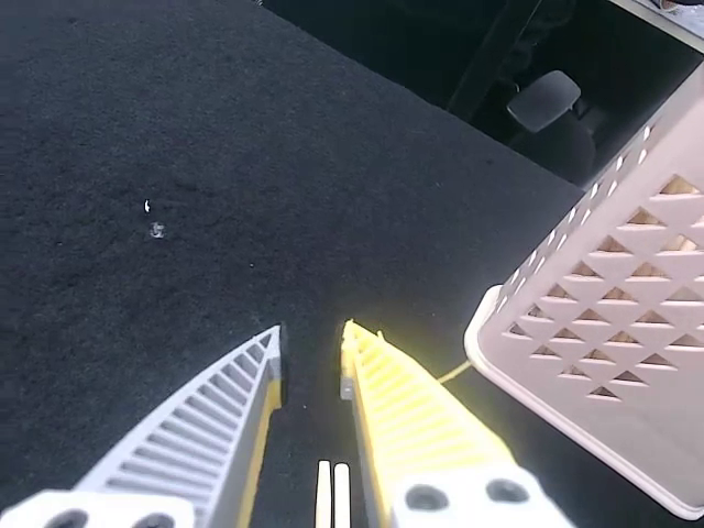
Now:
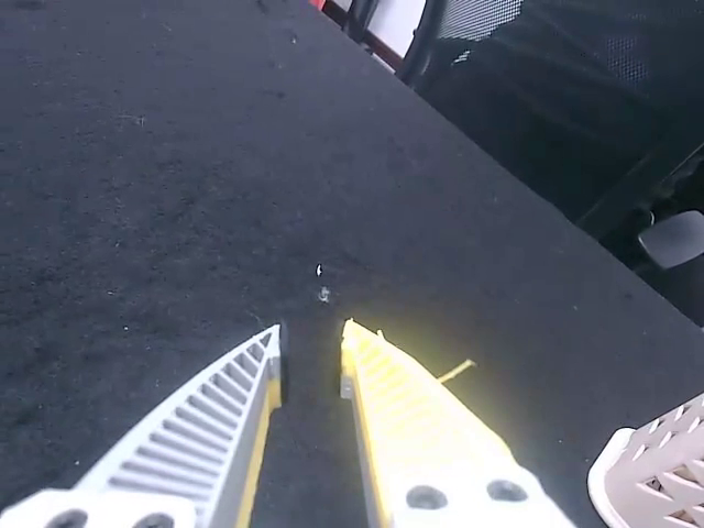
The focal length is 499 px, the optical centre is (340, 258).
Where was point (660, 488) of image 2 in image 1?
[521, 332]
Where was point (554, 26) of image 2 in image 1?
out of view
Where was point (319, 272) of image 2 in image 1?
[147, 208]
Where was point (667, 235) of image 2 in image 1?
[533, 100]
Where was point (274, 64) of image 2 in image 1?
out of view
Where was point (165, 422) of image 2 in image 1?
on the gripper
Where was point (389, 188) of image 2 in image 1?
[222, 103]
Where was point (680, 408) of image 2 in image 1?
[533, 253]
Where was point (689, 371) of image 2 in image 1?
[552, 219]
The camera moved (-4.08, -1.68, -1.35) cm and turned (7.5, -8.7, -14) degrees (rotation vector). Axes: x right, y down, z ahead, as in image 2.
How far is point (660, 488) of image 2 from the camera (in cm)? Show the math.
Same point in image 1: (521, 332)
Lens distortion: small
Corrected for the turn = (521, 332) rotated by (-7.5, 8.7, 14) degrees = (585, 464)
Disparity in x = 585 - 660 = -75 px
Pixels from centre = 585 - 340 = 245 px
Depth = (focal length * move right - pixels from centre * move ahead) / disparity = (499 * (-4.08) - 245 * (-1.35)) / (-75) = (-2035.92 - (-330.75)) / (-75) = -1705.17 / (-75) = 22.7 cm
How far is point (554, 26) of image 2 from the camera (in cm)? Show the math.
Same point in image 1: out of view, so can't triangulate
Depth by eye ~ 64.1 cm
